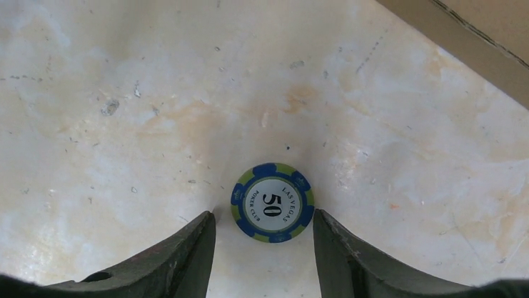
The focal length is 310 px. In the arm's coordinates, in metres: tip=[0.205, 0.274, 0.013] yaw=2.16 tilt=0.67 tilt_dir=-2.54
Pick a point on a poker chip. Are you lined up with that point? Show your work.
Poker chip: at (273, 196)
Going straight down, the gripper lands at: (264, 216)
Offset right in the image ≈ 0.004 m
Offset up in the image ≈ 0.010 m
Image right, in the arm's axes = (cos(yaw), sin(yaw)) = (cos(2.16), sin(2.16)) = (-0.556, 0.831)
Image up, in the arm's axes = (-sin(yaw), cos(yaw)) = (-0.831, -0.556)
Move = offset right × image right + offset up × image up = 0.004 × (-0.556, 0.831) + 0.010 × (-0.831, -0.556) = (-0.011, -0.002) m
Target = tip + move = (0.205, 0.274) + (-0.011, -0.002) = (0.194, 0.272) m
Length of the move = √((-0.011)² + (-0.002)²) = 0.011 m
Lined up (within 0.02 m)? 0.011 < 0.02, so yes
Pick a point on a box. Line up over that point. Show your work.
Box: at (508, 37)
Going straight down, the gripper lands at: (264, 216)
Offset right in the image ≈ 0.102 m
Offset up in the image ≈ 0.081 m
Image right, in the arm's axes = (cos(yaw), sin(yaw)) = (cos(2.16), sin(2.16)) = (-0.556, 0.831)
Image up, in the arm's axes = (-sin(yaw), cos(yaw)) = (-0.831, -0.556)
Move = offset right × image right + offset up × image up = 0.102 × (-0.556, 0.831) + 0.081 × (-0.831, -0.556) = (-0.124, 0.040) m
Target = tip + move = (0.205, 0.274) + (-0.124, 0.040) = (0.081, 0.314) m
Length of the move = √((-0.124)² + 0.040²) = 0.130 m
Lined up before moving (within 0.02 m)? 0.130 ≥ 0.02, so no
